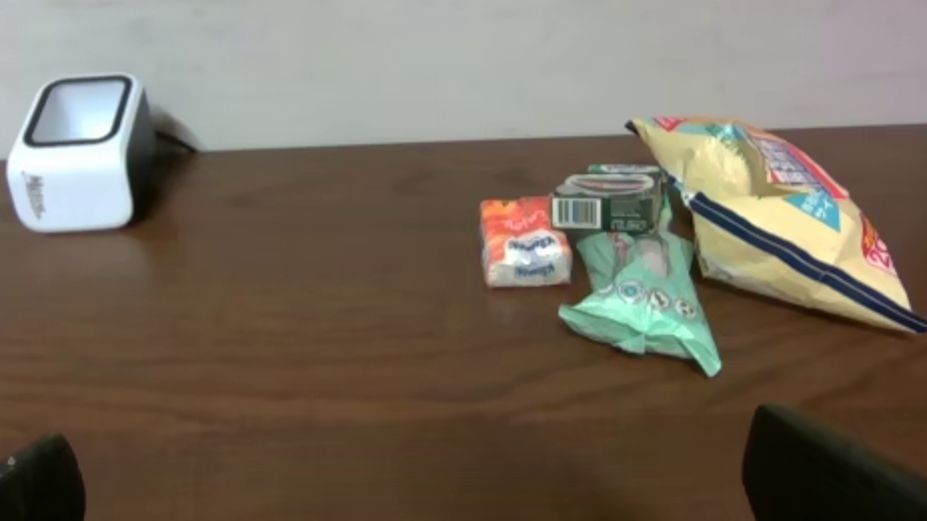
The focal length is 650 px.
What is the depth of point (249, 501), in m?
0.287
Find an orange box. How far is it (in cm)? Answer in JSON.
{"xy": [525, 243], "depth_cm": 40.8}
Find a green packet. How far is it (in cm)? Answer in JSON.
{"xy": [645, 303], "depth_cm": 34.1}
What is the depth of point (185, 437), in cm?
32.0
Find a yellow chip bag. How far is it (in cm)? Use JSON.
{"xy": [773, 217], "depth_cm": 35.1}
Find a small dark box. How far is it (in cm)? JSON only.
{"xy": [613, 199], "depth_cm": 39.6}
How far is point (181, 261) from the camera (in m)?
0.458
